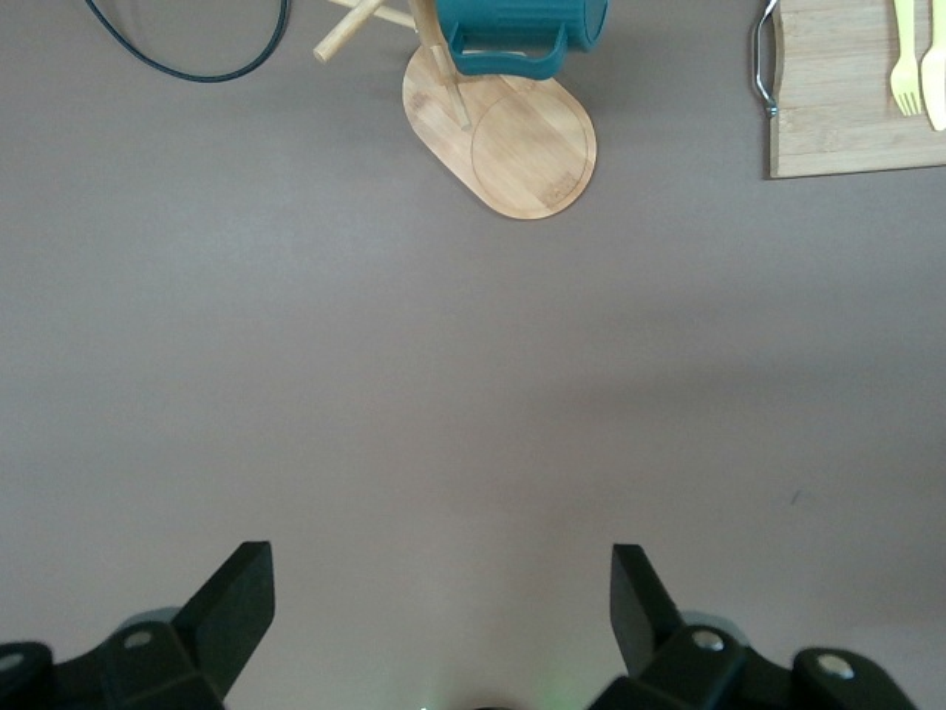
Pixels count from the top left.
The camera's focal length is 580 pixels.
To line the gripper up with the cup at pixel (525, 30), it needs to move 1.6 in to the right.
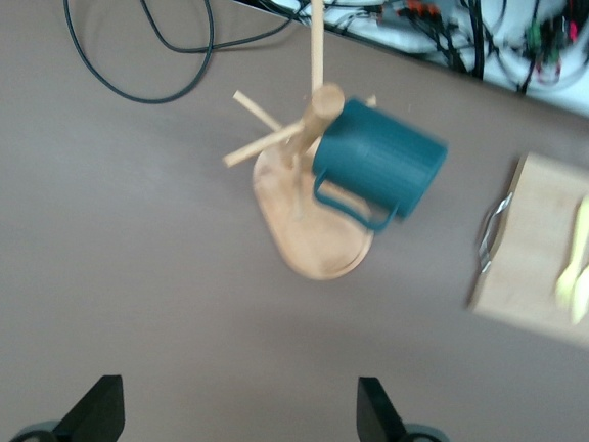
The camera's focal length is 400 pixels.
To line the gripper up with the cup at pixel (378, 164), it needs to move 4.1 in to the right.
